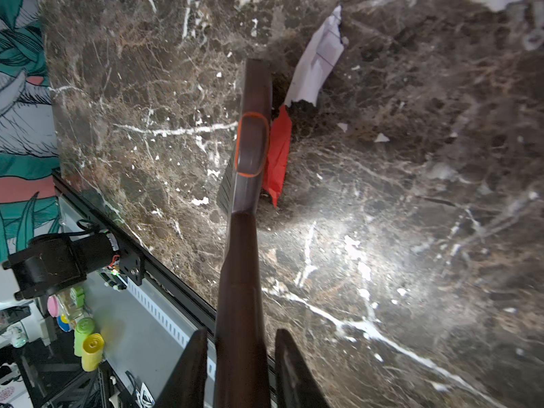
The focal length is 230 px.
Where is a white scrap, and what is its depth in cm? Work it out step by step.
Position in the image: (321, 54)
Edges: (304, 51), (333, 65)
Apparent size = sqrt((333 - 304)^2 + (65 - 51)^2) = 32 px
Real size: about 2.6 cm
Depth = focal length * real size / apparent size = 230 * 2.6 / 32 = 18.7 cm
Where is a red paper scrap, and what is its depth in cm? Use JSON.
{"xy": [272, 187], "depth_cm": 21.3}
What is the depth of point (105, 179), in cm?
43.7
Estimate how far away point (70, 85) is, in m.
0.431
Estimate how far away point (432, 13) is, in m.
0.135
